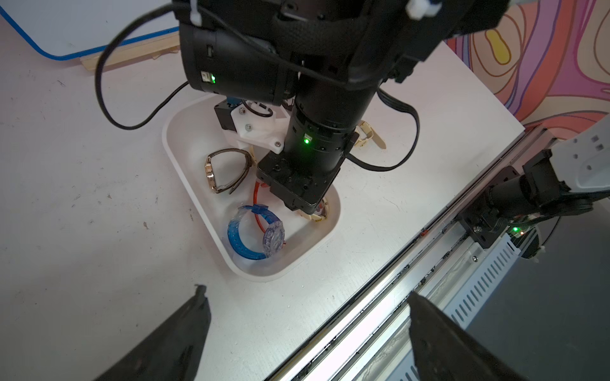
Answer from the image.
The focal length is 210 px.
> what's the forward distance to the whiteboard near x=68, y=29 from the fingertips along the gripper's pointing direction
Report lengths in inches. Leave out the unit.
11.0
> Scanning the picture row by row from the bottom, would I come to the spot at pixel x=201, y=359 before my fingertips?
yes
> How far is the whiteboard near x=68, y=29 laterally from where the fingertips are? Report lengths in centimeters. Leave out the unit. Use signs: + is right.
-31.5
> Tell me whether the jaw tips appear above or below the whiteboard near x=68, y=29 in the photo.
below
